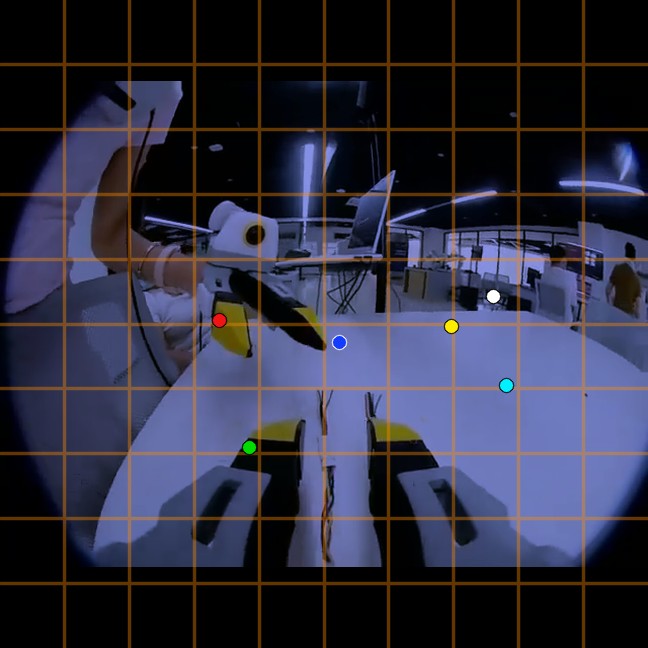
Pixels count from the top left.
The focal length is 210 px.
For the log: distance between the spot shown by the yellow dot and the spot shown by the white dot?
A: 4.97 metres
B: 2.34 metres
A: 4.97 metres
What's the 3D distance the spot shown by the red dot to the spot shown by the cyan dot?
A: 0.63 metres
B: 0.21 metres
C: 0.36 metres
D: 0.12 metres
C: 0.36 metres
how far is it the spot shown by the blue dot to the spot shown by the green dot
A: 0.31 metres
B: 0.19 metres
A: 0.31 metres
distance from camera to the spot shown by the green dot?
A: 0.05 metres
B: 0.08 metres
B: 0.08 metres
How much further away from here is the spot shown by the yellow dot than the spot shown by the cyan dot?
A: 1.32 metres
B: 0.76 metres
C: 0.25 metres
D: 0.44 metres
C: 0.25 metres
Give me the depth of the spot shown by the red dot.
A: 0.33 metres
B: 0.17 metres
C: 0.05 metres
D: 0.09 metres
B: 0.17 metres
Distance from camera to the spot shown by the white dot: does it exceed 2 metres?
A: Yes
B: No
A: Yes
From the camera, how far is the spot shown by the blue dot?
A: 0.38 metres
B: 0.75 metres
A: 0.38 metres
